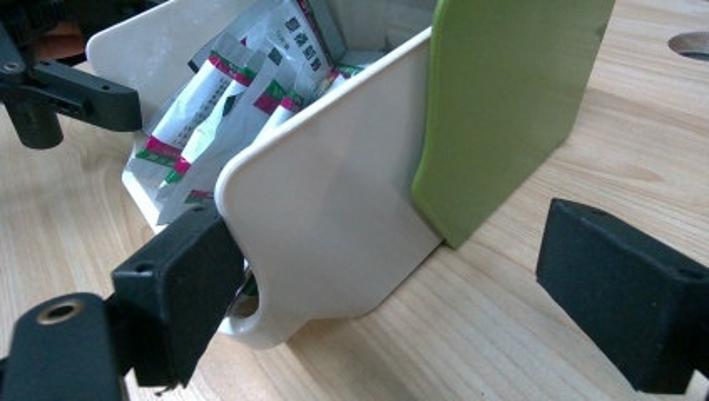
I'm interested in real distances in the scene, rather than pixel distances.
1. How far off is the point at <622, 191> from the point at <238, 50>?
approximately 20.6 centimeters
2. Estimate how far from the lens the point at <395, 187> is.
approximately 12.1 centimeters
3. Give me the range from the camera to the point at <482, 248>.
approximately 18.4 centimeters
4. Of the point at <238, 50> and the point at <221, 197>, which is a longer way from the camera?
the point at <238, 50>
